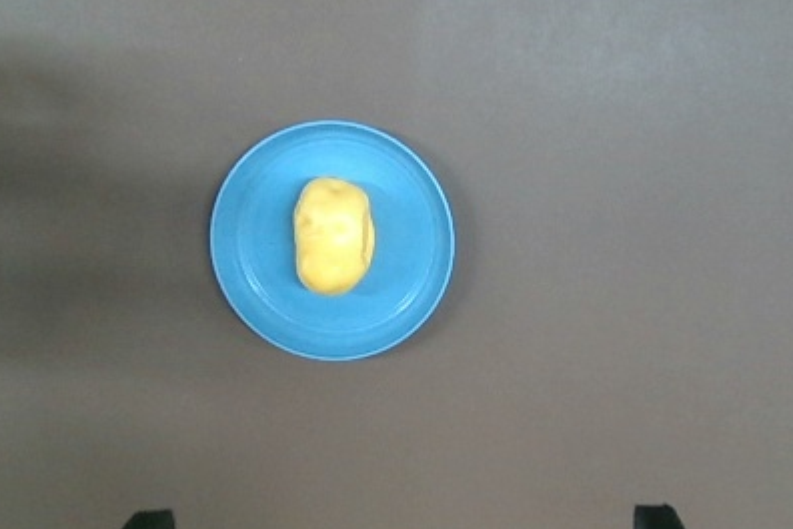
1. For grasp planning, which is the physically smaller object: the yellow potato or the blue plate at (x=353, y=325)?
yellow potato
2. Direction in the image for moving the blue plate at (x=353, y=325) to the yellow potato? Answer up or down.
up
